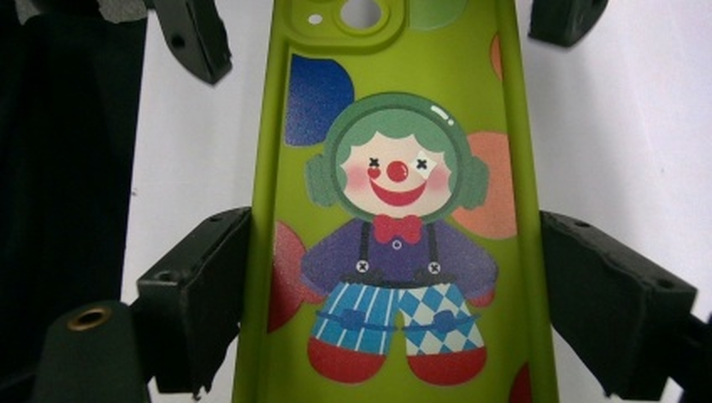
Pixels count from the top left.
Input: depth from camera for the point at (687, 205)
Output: Close to 17.5 cm.
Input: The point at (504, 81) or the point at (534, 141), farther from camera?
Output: Farther: the point at (534, 141)
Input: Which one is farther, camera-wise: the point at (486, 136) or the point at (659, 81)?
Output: The point at (659, 81) is further away.
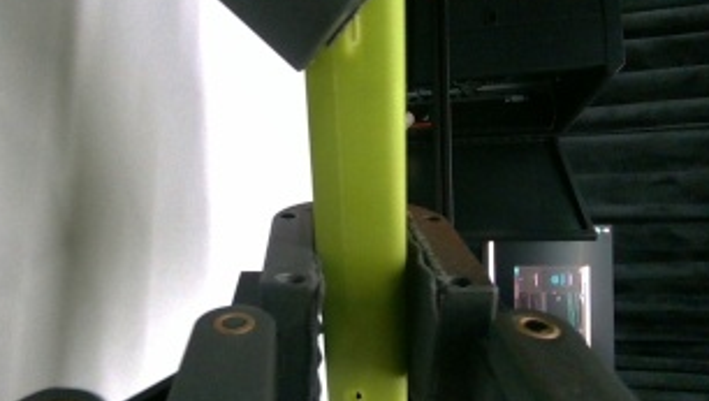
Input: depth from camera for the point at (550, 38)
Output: Close to 122.4 cm.
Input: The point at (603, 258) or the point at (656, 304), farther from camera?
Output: Farther: the point at (656, 304)
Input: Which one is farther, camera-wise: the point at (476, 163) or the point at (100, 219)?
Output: The point at (476, 163) is further away.
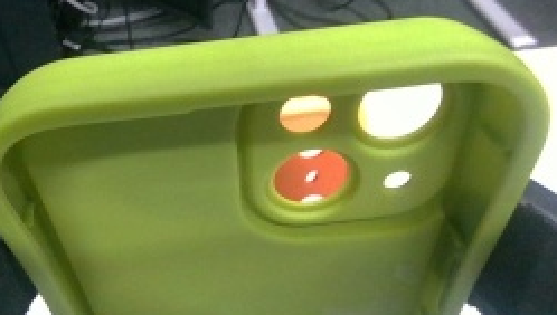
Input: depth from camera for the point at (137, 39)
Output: Close to 153.2 cm.
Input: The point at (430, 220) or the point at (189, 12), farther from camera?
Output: Farther: the point at (189, 12)
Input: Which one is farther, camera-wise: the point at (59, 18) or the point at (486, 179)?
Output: The point at (59, 18) is further away.
